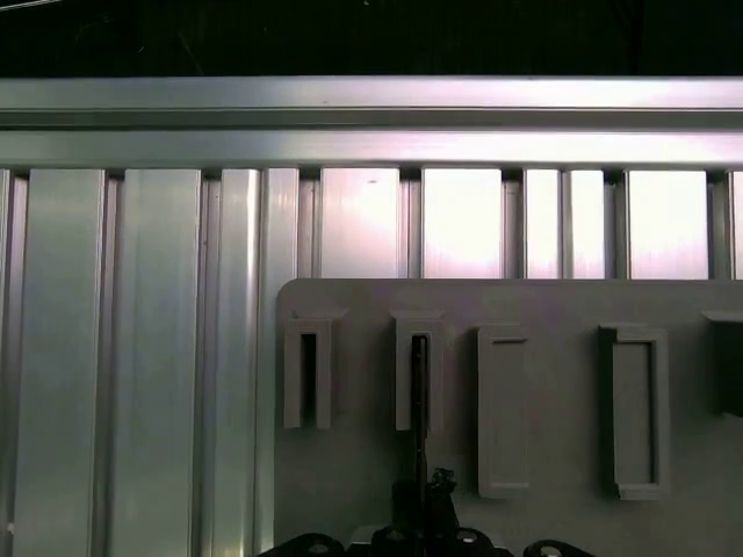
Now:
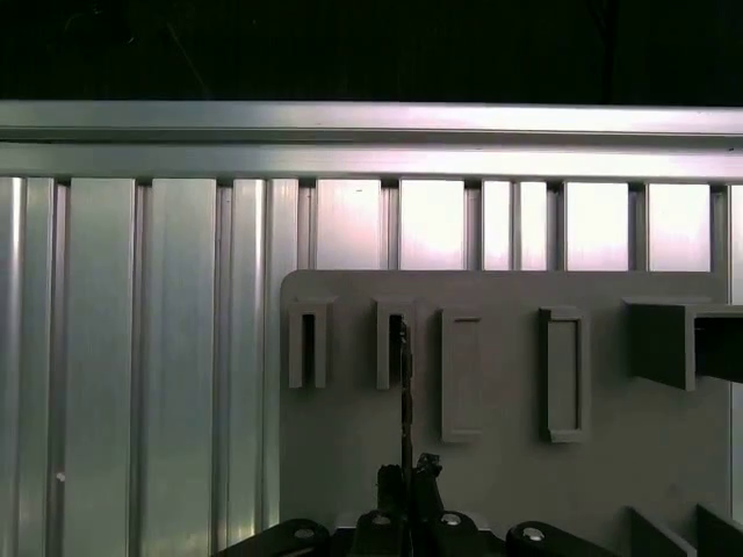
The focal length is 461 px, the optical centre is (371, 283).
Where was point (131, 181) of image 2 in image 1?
[100, 173]
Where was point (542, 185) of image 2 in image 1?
[598, 174]
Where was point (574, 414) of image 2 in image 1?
[648, 464]
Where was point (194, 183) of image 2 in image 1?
[175, 175]
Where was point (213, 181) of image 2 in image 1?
[197, 172]
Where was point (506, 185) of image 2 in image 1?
[554, 174]
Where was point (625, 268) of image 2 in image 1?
[704, 277]
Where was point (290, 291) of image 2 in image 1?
[288, 305]
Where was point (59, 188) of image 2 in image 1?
[17, 181]
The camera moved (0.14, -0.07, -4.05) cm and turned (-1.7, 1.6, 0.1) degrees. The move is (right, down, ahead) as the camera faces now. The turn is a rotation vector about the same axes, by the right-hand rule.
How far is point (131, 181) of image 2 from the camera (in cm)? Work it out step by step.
In image 1: (100, 173)
Lens distortion: small
Without the rotation = (100, 173) rotated by (1.7, -1.6, -0.1) degrees = (80, 157)
Disparity in x = 80 - 131 = -51 px
Pixels from centre = 80 - 371 = -291 px
Depth = (focal length * move right - pixels from centre * move ahead) / disparity = (461 * 0.14 - (-291) * (-4.05)) / (-51) = (64.54 - 1178.55) / (-51) = -1114.01 / (-51) = 21.8 cm
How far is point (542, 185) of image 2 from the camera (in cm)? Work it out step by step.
In image 1: (598, 174)
Lens distortion: small
Without the rotation = (598, 174) rotated by (1.7, -1.6, -0.1) degrees = (584, 161)
Disparity in x = 584 - 542 = 42 px
Pixels from centre = 584 - 371 = 213 px
Depth = (focal length * move right - pixels from centre * move ahead) / disparity = (461 * 0.14 - 213 * (-4.05)) / 42 = (64.54 - (-862.65)) / 42 = 927.19 / 42 = 22.1 cm
